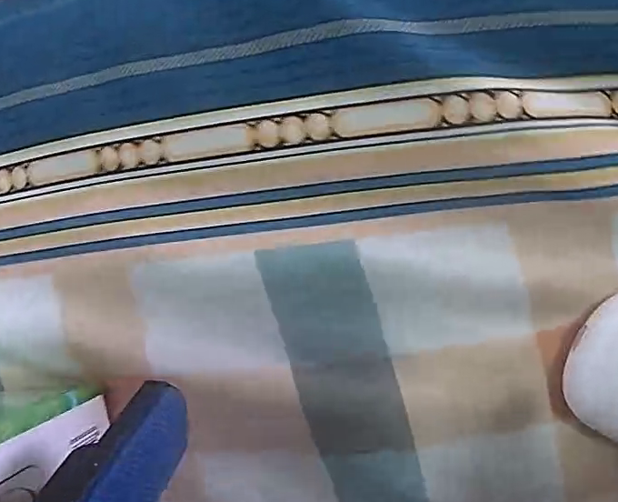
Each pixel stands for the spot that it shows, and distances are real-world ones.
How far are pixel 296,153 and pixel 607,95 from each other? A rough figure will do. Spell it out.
nine centimetres
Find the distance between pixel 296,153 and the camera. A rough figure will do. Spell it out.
sixteen centimetres
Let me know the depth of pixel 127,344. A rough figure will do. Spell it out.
seventeen centimetres
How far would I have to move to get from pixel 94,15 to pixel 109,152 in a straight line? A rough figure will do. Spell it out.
five centimetres
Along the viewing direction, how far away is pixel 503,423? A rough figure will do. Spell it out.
fifteen centimetres
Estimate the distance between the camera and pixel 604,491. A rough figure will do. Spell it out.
fifteen centimetres
